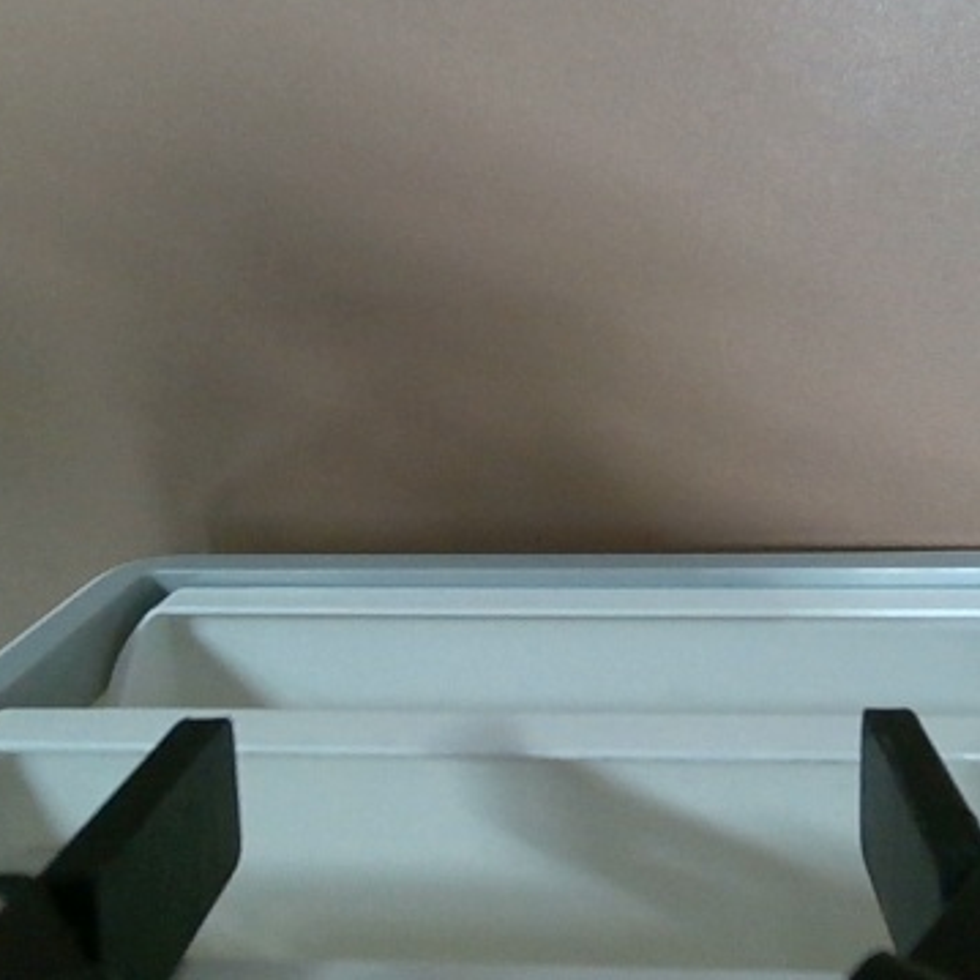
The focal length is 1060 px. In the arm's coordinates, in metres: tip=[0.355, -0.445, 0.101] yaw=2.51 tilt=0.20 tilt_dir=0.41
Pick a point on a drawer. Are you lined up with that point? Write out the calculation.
Drawer: pixel (672, 779)
Spot straight below the gripper: (624, 474)
Offset right in the image ≈ 0.017 m
Offset up in the image ≈ -0.016 m
Image right, in the arm's axes = (cos(yaw), sin(yaw)) = (cos(2.51), sin(2.51)) = (-0.807, 0.590)
Image up, in the arm's axes = (-sin(yaw), cos(yaw)) = (-0.590, -0.807)
Move = offset right × image right + offset up × image up = 0.017 × (-0.807, 0.590) + (-0.016) × (-0.590, -0.807) = (-0.004, 0.023) m
Goal = tip + move = (0.355, -0.445) + (-0.004, 0.023) = (0.351, -0.422) m
Length of the move = √((-0.004)² + 0.023²) = 0.023 m
Lined up (within 0.02 m)? 0.023 ≥ 0.02, so no
